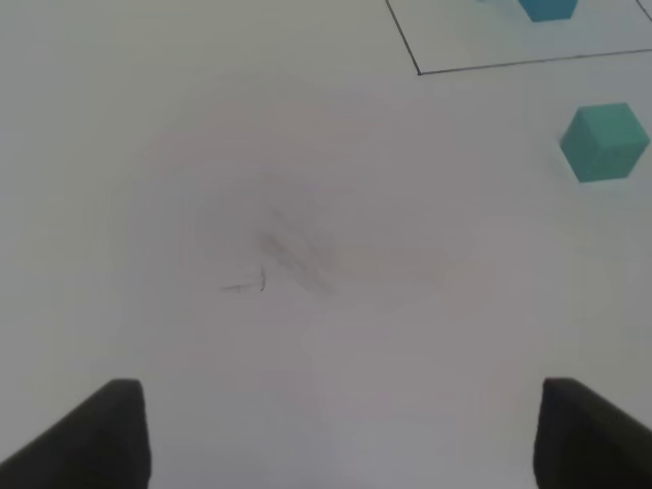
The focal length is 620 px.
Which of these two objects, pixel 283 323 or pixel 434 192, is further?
pixel 434 192

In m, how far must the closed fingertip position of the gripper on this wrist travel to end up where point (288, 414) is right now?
0.258

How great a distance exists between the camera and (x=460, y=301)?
42.5 cm

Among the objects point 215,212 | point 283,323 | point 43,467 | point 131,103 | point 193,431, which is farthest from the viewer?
point 131,103

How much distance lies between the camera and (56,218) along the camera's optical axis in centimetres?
43.8

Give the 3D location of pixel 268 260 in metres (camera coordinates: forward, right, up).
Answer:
(0.431, -0.044, -0.008)

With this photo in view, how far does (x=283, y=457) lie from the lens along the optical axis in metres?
0.356

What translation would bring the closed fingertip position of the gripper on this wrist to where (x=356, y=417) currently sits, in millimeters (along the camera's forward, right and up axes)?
(249, 11, -71)

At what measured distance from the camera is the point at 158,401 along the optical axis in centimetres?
36.9

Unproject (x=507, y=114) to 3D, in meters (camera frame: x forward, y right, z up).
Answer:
(0.536, 0.152, 0.115)

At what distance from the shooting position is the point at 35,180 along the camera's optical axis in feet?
1.494

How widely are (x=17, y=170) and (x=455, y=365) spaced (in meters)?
0.343

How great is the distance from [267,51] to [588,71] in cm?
29.6

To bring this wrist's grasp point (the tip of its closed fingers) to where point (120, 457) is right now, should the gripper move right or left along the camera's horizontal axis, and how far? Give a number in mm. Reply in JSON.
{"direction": "left", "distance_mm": 40}

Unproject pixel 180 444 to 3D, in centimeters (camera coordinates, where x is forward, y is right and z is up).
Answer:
(35.6, -8.6, -11.2)

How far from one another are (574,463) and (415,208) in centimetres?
36.8

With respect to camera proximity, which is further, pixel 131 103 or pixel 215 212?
pixel 131 103

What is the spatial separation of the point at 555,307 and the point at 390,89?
9.29 inches

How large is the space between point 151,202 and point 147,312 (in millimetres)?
91

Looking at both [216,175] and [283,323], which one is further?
[216,175]

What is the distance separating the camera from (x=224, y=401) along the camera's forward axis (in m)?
0.372

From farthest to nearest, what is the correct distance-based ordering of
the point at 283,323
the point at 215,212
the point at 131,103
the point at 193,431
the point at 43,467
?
the point at 131,103
the point at 215,212
the point at 283,323
the point at 193,431
the point at 43,467

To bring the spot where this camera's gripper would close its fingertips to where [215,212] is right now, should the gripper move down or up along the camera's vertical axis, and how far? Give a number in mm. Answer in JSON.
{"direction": "up", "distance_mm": 56}

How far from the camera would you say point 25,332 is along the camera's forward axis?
38.8cm

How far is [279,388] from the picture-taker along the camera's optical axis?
379 mm

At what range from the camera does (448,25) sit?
0.598 meters

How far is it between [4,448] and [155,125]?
26.0 cm
